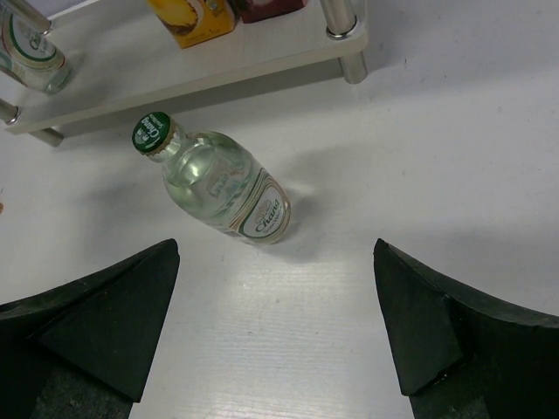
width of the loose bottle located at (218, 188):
2.4 inches
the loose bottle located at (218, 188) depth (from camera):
9.0 inches
